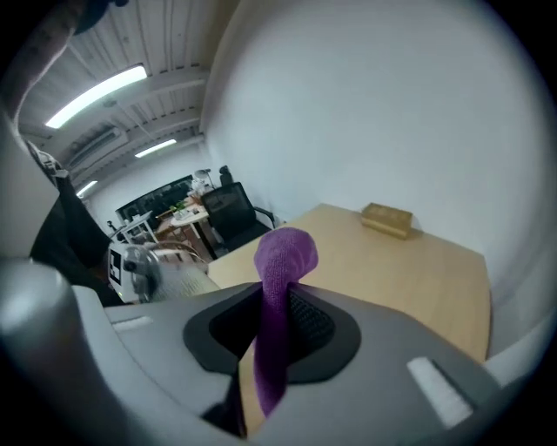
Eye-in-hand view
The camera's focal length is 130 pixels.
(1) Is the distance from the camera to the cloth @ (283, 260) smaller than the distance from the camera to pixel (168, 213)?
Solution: Yes.
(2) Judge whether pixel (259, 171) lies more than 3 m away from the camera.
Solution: No.
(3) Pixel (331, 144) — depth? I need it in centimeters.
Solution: About 67.5 cm.
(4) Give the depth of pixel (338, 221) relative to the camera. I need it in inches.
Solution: Somewhere near 27.5 in.
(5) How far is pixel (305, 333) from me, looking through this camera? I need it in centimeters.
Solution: It's 7.4 cm away.
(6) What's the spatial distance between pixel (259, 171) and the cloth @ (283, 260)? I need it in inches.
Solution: It's about 61.6 in.
